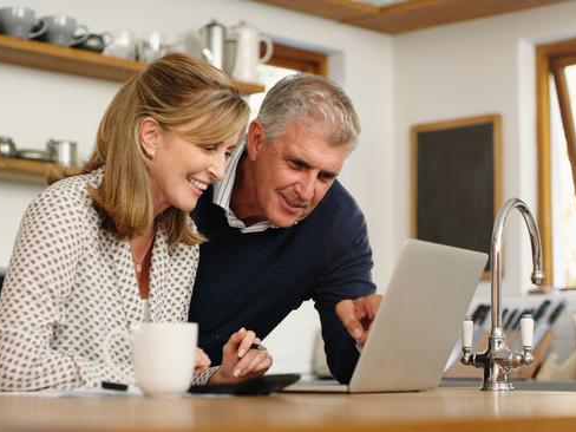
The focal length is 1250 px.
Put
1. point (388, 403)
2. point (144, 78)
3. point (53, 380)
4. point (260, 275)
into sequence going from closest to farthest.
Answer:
point (388, 403), point (53, 380), point (144, 78), point (260, 275)

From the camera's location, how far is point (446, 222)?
5334 mm

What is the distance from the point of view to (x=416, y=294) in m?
2.01

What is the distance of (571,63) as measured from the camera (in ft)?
17.1

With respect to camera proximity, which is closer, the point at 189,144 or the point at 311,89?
the point at 189,144

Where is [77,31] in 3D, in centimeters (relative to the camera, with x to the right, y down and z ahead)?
(-75, -65, 443)

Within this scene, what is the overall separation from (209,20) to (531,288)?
169 cm

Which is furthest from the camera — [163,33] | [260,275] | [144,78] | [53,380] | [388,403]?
[163,33]

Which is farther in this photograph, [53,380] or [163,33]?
[163,33]

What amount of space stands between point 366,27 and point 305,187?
10.1 ft

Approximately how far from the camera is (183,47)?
182 inches

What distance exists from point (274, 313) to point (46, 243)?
86 cm

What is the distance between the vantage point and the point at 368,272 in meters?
2.76

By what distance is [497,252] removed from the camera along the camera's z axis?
228 cm

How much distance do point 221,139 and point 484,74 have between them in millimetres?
3324

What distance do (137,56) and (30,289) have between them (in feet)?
8.98

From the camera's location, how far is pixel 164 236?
2.22m

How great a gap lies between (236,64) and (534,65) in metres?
1.34

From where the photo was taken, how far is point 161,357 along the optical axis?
5.36 feet

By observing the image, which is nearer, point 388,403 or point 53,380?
point 388,403

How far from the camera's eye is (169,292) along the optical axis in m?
2.20

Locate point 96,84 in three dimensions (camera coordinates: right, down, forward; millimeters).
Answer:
(-700, -481, 4565)

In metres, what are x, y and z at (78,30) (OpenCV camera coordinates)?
(-0.74, -0.66, 4.44)
